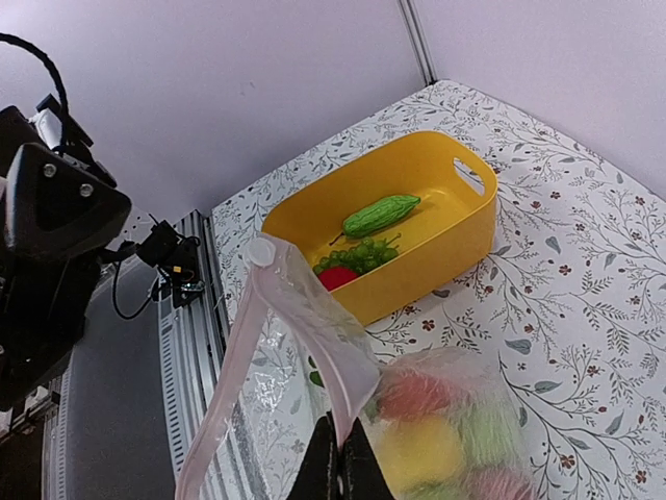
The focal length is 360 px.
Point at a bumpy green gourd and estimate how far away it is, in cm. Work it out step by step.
Pixel: (391, 208)
Endpoints: (344, 233), (416, 196)
Size in the image = sqrt((416 - 344)^2 + (233 - 196)^2) = 81 px
Actual size: about 12.9 cm
Depth = focal length * actual size / size in the image = 360 * 12.9 / 81 = 57.3 cm
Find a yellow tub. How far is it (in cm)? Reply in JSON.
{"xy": [447, 233], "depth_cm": 38.1}
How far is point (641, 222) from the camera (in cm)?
38.2
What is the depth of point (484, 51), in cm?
63.1
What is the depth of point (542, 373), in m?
0.337
